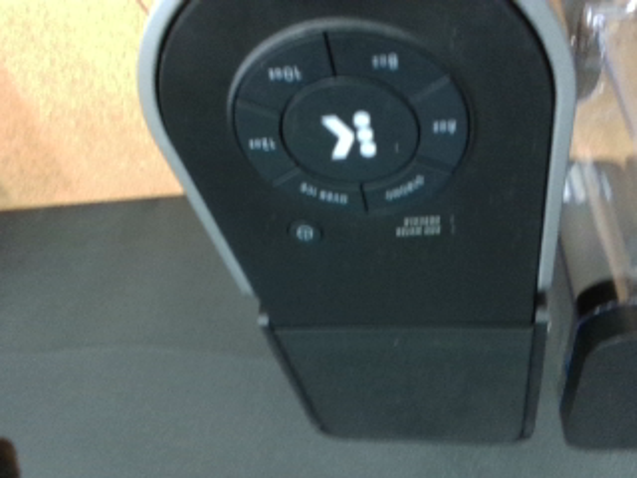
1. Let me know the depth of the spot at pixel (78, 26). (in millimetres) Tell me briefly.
522mm, roughly.
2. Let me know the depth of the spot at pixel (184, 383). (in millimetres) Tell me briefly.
520mm, roughly.
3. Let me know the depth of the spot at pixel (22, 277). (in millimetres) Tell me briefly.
653mm, roughly.
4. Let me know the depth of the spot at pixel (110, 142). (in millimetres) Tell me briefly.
628mm, roughly.
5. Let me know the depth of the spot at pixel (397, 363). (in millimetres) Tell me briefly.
282mm, roughly.
